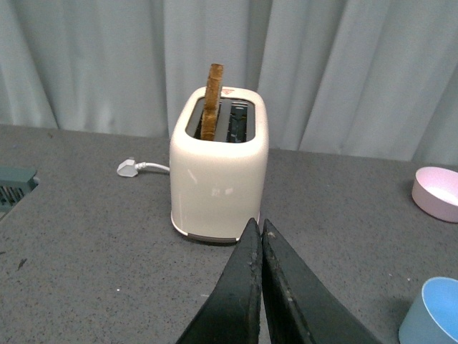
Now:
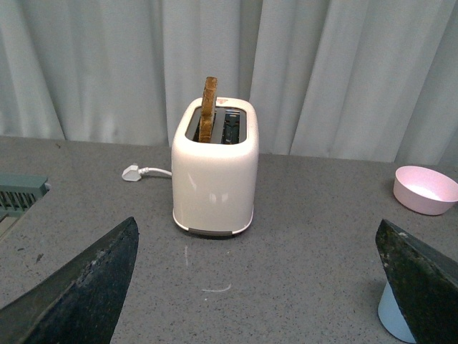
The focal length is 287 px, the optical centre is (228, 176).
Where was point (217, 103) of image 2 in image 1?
[223, 94]
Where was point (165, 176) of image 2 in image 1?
[164, 172]
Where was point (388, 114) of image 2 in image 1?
[409, 109]
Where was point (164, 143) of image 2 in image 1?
[164, 135]
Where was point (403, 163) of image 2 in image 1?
[421, 161]
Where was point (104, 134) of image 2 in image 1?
[99, 123]
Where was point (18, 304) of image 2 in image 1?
on the gripper
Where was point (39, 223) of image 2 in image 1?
[24, 222]
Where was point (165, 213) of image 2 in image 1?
[163, 214]
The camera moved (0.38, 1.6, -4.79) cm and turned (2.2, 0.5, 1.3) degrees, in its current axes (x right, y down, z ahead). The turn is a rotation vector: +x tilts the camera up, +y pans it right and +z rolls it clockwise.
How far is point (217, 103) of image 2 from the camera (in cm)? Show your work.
Match in image 1: (223, 94)
Lens distortion: small
With the camera's turn undone = (223, 94) rotated by (-2.2, -0.5, -1.3) degrees = (219, 106)
Shift in y = 106 - 103 = 3 px, too small to triangulate
Estimated depth ≈ 51.5 cm
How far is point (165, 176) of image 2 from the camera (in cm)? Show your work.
Match in image 1: (164, 172)
Lens distortion: small
With the camera's turn undone = (164, 172) rotated by (-2.2, -0.5, -1.3) degrees = (161, 185)
Shift in y = 185 - 176 = 9 px, too small to triangulate
Estimated depth ≈ 60.1 cm
